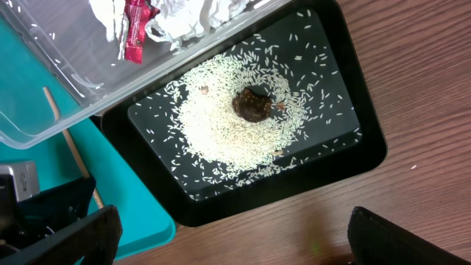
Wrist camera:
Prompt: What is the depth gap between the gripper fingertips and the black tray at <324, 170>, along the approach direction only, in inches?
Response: Approx. 6.7 inches

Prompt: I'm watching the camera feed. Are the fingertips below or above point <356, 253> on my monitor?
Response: Above

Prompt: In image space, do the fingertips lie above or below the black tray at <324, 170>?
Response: Below

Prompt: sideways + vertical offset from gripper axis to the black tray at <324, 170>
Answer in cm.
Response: Right: 10.9 centimeters; down: 9.0 centimeters

